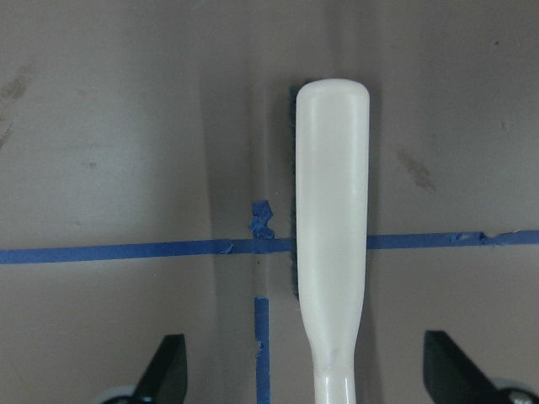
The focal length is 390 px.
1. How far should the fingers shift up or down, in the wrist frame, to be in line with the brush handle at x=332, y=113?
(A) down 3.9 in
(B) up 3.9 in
B
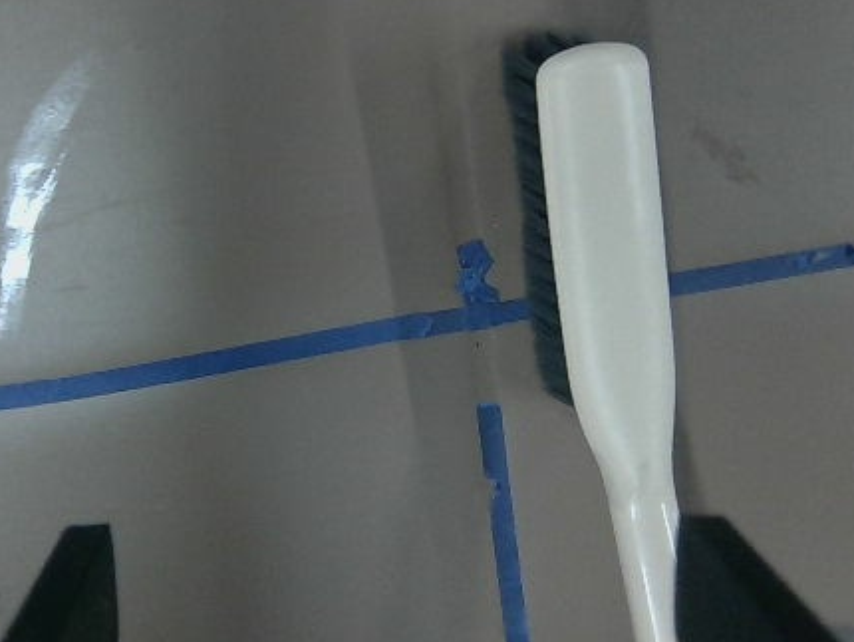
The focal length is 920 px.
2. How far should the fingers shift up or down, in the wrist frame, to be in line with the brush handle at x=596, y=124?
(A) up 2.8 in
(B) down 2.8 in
A
